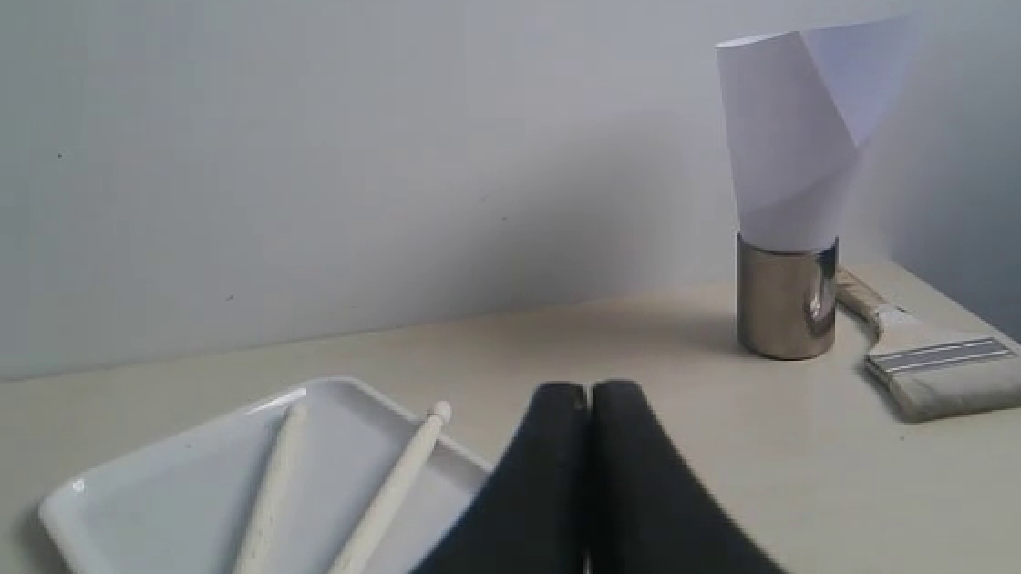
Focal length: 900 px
Query: Please compute the straight-line distance between the paintbrush @ column 939, row 363 and the metal cup @ column 788, row 294. [centimetres] Roughly is fine. Answer in a sentence.
Result: A string stretched from the paintbrush @ column 939, row 363 to the metal cup @ column 788, row 294 would measure 10 cm.
Query: Measure the width of the metal cup @ column 788, row 294 from the image. [centimetres] Roughly is fine. Answer in a sentence.
Result: The breadth of the metal cup @ column 788, row 294 is about 7 cm.
Query: Depth reading at the white paper cone @ column 803, row 133? [centimetres] Roughly is fine. Answer in a sentence.
Result: Along the camera's viewing axis, the white paper cone @ column 803, row 133 is 54 cm out.
